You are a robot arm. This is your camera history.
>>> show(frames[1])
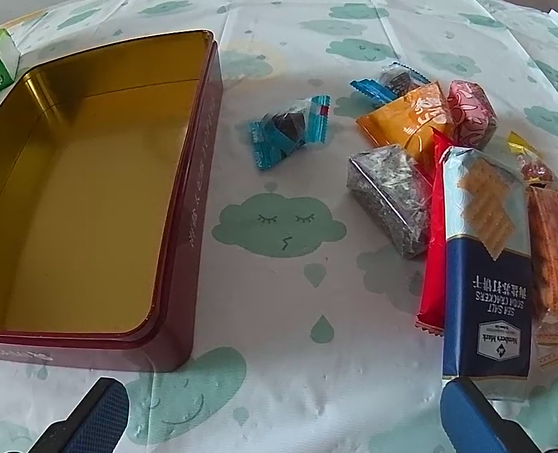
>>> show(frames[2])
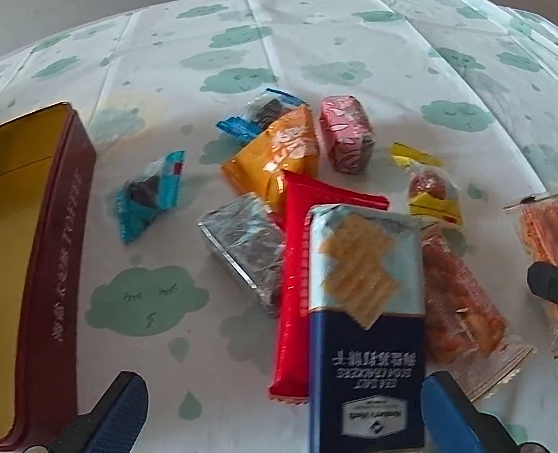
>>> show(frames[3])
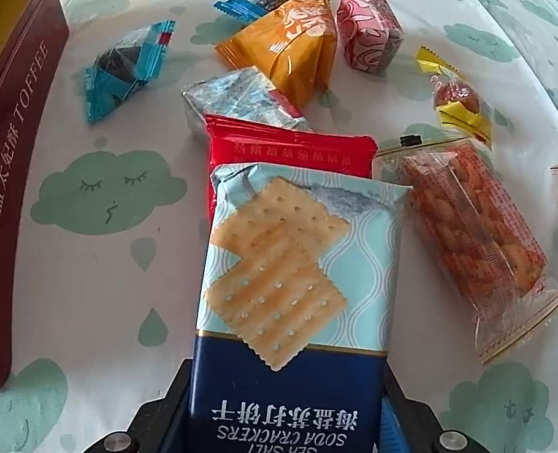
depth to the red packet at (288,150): 0.120 m
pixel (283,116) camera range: 0.144 m
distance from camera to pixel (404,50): 0.220 m
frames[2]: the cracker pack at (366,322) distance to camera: 0.147 m
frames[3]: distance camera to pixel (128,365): 0.124 m
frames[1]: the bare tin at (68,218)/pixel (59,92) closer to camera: the bare tin at (68,218)
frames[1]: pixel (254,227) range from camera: 0.215 m
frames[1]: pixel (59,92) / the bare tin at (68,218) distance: 0.144 m
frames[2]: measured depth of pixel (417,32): 0.393 m
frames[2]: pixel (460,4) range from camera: 0.486 m
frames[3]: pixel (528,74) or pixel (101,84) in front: pixel (101,84)
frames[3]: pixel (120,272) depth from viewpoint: 0.139 m
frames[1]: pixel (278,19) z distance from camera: 0.373 m
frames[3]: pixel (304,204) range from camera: 0.097 m
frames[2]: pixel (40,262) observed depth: 0.164 m
